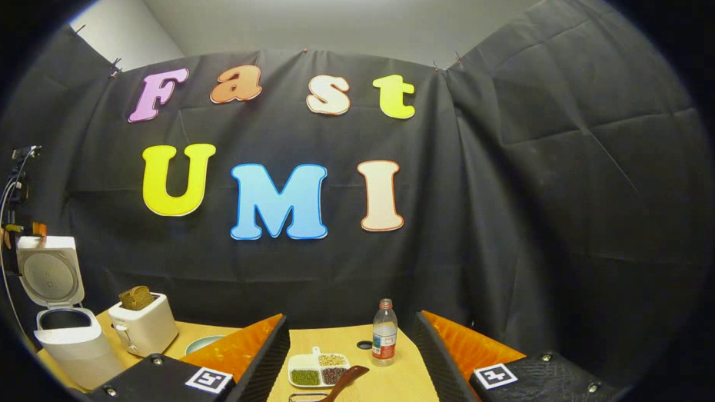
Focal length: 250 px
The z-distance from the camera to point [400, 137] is 101 centimeters.
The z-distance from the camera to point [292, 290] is 81 centimeters.
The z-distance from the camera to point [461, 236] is 89 centimeters.
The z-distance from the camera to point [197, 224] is 76 centimeters.
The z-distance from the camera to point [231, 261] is 78 centimeters.
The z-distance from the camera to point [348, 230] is 89 centimeters.
